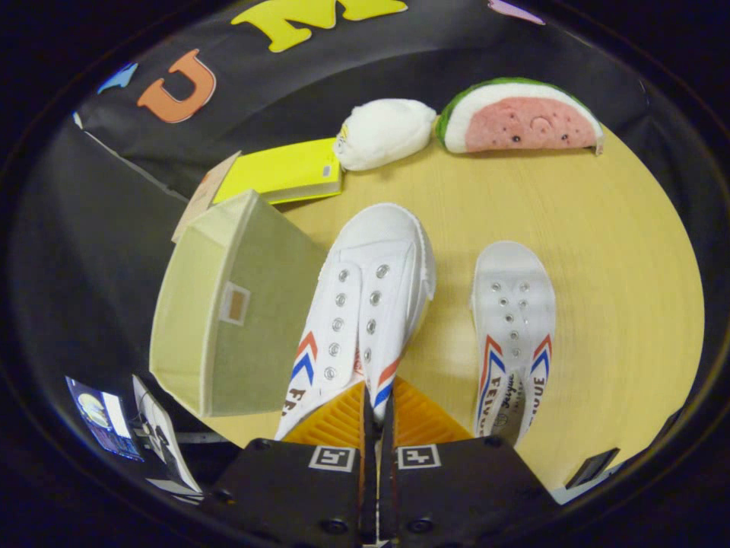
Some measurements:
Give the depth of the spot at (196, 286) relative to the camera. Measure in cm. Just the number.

33.3

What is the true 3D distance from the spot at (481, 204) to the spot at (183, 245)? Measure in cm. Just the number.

46.7

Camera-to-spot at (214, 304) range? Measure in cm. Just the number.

19.9

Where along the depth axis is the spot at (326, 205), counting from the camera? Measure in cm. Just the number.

43.7

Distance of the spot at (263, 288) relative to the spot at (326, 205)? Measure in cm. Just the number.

24.4

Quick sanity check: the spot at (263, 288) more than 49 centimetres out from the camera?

No.

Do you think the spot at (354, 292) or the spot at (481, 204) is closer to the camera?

spot at (354, 292)

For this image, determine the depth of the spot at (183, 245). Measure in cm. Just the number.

31.3

